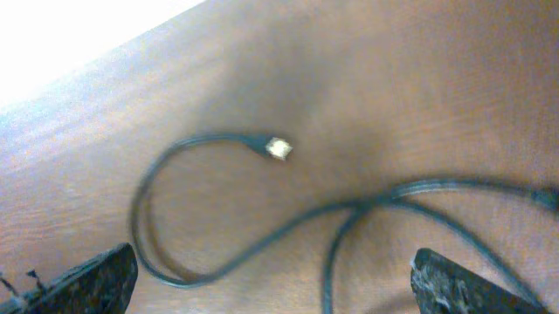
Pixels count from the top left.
Depth order question: does the surface at (426, 258) come after the surface at (244, 38) going away from the camera? Return a boolean.
False
Is the surface at (84, 71) farther from the camera than the surface at (377, 162), or is it the other way around?
The surface at (84, 71) is the farther one.
Work out how far the surface at (535, 176) is from the camera's viewpoint. In cm, please.
Depth: 15.2 cm.
How far off is the surface at (39, 121) from whoever took this picture, in cm?
39.8 cm, roughly.
how far between the surface at (426, 258) and the surface at (44, 136)
In cm, please.
The distance is about 46.9 cm.
How far does the surface at (44, 136) lie from the point of view of this shot, in cm?
The depth is 37.9 cm.
how far is it the surface at (39, 121) to the surface at (84, 71)
In cm, please.
Best guess: 9.6 cm.
